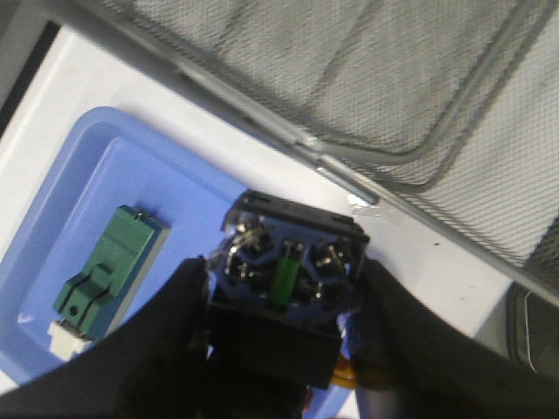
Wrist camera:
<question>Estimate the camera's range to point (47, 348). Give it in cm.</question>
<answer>43</answer>
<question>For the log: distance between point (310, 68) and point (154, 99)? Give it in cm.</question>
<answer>22</answer>
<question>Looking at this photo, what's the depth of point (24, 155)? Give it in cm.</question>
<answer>45</answer>
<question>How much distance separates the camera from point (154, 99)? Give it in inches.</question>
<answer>16</answer>
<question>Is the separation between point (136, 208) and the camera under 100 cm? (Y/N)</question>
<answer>Y.</answer>
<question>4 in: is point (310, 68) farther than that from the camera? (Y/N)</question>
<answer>Y.</answer>
